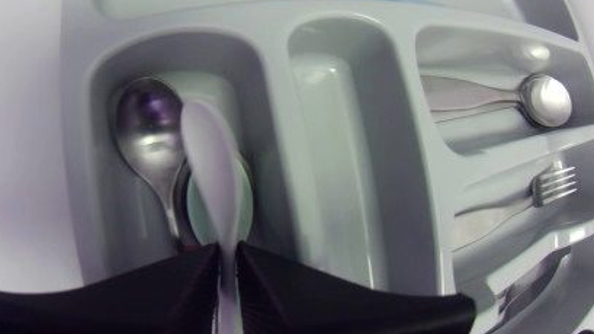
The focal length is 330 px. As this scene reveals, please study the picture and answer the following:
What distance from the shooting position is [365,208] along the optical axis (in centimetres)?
13.9

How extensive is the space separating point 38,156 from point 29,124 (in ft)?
0.050

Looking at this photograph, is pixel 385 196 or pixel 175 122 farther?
pixel 385 196

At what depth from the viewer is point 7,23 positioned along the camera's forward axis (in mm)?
102

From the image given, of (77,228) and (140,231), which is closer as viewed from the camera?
(77,228)

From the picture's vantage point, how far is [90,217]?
0.277 feet

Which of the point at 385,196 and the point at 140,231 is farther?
the point at 385,196

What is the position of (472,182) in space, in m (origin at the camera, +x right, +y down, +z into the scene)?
(0.070, 0.006, 0.117)

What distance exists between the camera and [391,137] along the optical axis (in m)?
0.126

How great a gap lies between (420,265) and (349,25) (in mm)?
93

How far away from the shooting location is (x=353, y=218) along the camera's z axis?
13.8 centimetres

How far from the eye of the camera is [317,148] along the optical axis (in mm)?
136

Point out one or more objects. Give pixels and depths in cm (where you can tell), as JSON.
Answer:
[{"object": "silver spoon", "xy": [144, 122], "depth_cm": 10.2}, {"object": "fork", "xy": [558, 183]}]

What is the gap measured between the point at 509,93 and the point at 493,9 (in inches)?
3.33

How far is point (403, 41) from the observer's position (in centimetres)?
11.5

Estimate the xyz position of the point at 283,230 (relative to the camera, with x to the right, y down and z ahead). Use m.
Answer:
(-0.004, 0.020, 0.103)

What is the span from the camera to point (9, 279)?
0.094m

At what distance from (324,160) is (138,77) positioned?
0.262ft
